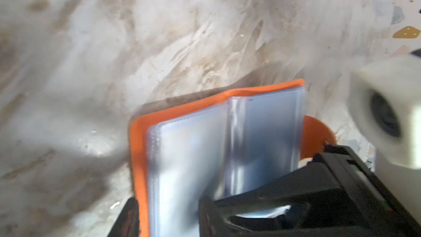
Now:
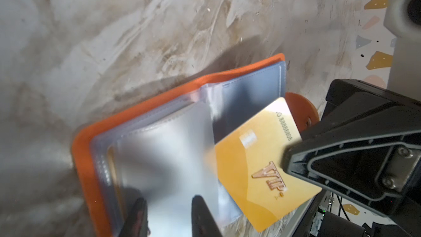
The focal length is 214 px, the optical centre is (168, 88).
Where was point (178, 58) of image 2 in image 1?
[215, 74]
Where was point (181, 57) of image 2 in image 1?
[217, 73]
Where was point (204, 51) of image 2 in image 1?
[236, 69]
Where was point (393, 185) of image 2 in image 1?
moved
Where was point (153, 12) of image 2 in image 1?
[199, 36]
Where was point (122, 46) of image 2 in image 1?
[176, 61]
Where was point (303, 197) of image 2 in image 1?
moved
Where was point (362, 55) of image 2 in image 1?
hidden
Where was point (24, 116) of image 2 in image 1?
[109, 107]
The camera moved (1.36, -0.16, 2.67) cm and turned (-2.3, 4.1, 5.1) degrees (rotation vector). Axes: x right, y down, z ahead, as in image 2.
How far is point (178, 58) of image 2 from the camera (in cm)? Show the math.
Match in image 1: (215, 74)
Lens distortion: small
With the camera's turn undone = (215, 74) rotated by (2.3, -4.1, -5.1) degrees = (198, 62)
Disparity in x = 198 - 178 = 20 px
Pixels from centre = 198 - 168 = 30 px
Depth = (focal length * move right - pixels from centre * move ahead) / disparity = (214 * 1.36 - 30 * 2.67) / 20 = (291.04 - 80.1) / 20 = 210.94 / 20 = 10.5 cm
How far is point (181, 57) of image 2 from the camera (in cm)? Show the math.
Match in image 1: (217, 73)
Lens distortion: small
With the camera's turn undone = (217, 73) rotated by (2.3, -4.1, -5.1) degrees = (199, 61)
Disparity in x = 199 - 181 = 18 px
Pixels from centre = 199 - 168 = 31 px
Depth = (focal length * move right - pixels from centre * move ahead) / disparity = (214 * 1.36 - 31 * 2.67) / 18 = (291.04 - 82.77) / 18 = 208.27 / 18 = 11.6 cm
